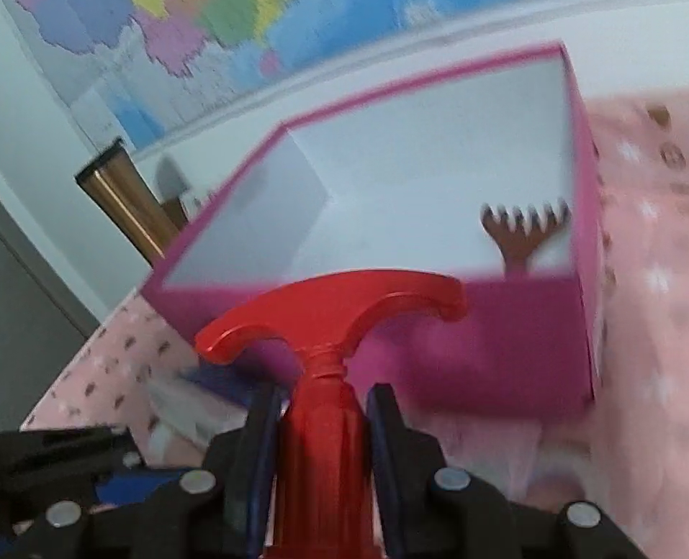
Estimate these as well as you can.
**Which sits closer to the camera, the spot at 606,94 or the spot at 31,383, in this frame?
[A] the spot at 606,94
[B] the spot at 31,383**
A

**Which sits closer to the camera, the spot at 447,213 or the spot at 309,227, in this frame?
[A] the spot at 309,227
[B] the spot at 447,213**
B

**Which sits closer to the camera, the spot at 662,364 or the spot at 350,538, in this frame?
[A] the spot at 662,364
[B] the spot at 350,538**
B

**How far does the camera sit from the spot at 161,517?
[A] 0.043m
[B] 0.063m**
B

